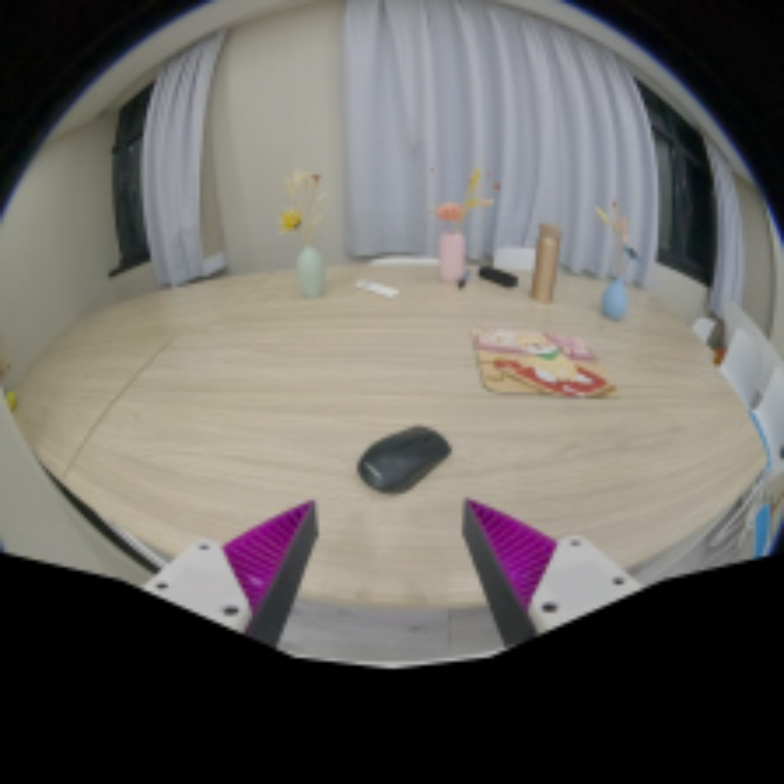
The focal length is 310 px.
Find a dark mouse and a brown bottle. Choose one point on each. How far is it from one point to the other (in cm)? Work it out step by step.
Dark mouse: pixel (393, 463), depth ≈ 30.8 cm
Brown bottle: pixel (547, 246), depth ≈ 63.8 cm
Difference in the image plane ≈ 58.6 cm
Depth difference = 63.8 - 30.8 = 33.0 cm
Straight-line distance = √(difference in the image plane² + depth difference²) = √(58.6² + 33.0²) = 67.3 cm
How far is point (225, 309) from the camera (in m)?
0.745
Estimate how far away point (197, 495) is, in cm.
29.4
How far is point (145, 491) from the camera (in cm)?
28.4
